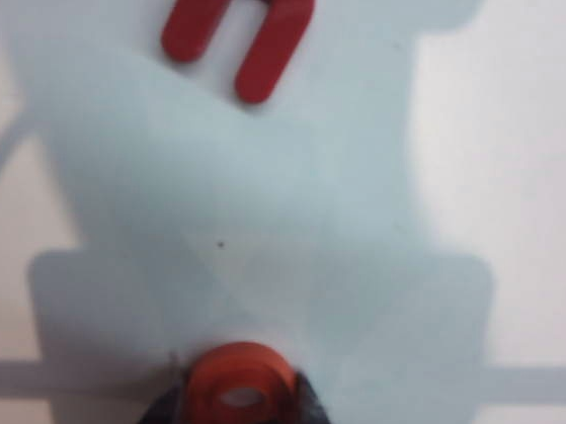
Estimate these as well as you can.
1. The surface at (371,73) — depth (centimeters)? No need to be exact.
8
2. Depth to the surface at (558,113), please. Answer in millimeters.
79
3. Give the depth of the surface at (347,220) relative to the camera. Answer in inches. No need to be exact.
3
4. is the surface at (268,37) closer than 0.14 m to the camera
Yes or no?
yes
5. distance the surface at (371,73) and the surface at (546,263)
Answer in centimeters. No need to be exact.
5
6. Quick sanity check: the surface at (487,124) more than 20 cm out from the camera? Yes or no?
no
